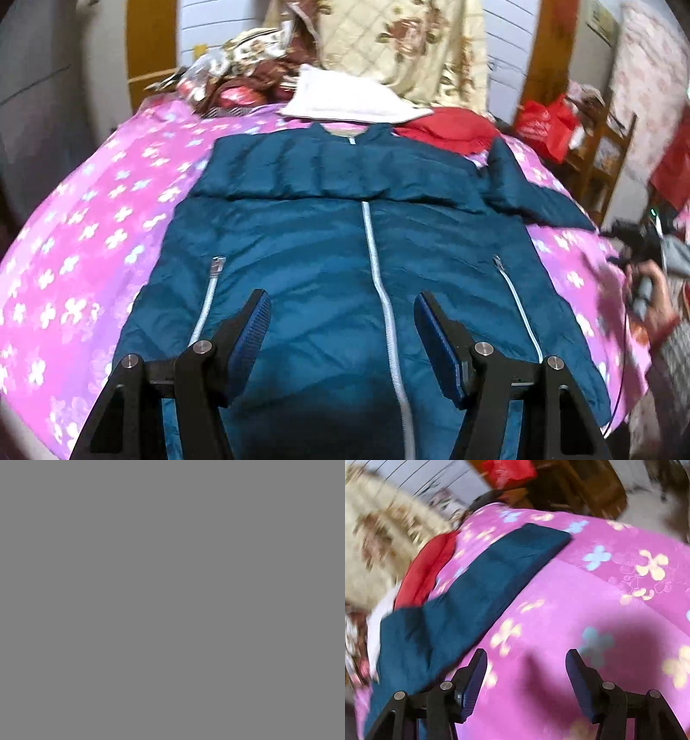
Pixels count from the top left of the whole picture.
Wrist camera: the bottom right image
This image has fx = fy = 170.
**How far into the scene is the spot at pixel x=598, y=624, counting from the camera in centimeters? Roughly is fine. Use a full sentence.**
From the lens, the spot at pixel x=598, y=624 is about 15 centimetres away.

**Depth of the spot at pixel x=519, y=661 from the viewer in centimeters? Roughly is fine. Use a full sentence.**
Relative to the camera, the spot at pixel x=519, y=661 sits at a depth of 18 centimetres.

**Which has the larger distance to the camera, the spot at pixel x=422, y=551 or the spot at pixel x=512, y=650? Use a full sentence.**
Seen from the camera, of the spot at pixel x=422, y=551 and the spot at pixel x=512, y=650 the further one is the spot at pixel x=422, y=551.

**camera to the red cloth at pixel x=426, y=572 distance pls
I need it in centimeters. Roughly is fine. Use a full sentence.**
Relative to the camera, the red cloth at pixel x=426, y=572 sits at a depth of 50 centimetres.

**Distance of the spot at pixel x=509, y=723 from the lens in centimeters? Roughly is fine. Use a full sentence.**
From where the picture was taken, the spot at pixel x=509, y=723 is about 14 centimetres away.

**How distant is the red cloth at pixel x=426, y=572 from the spot at pixel x=439, y=543 in centimeters? Roughly is fine. Use a full sentence.**
The vector from the spot at pixel x=439, y=543 to the red cloth at pixel x=426, y=572 has a length of 12 centimetres.

